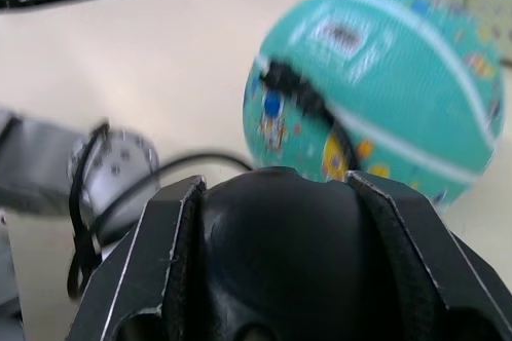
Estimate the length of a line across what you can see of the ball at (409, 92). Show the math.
Physical size ~ 16.1 cm
Edge pixels: (255, 61), (503, 112)
Size in pixels = sqrt((503 - 255)**2 + (112 - 61)**2) = 253 px
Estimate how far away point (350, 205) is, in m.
0.078
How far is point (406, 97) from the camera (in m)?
0.223
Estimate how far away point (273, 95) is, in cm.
25.0
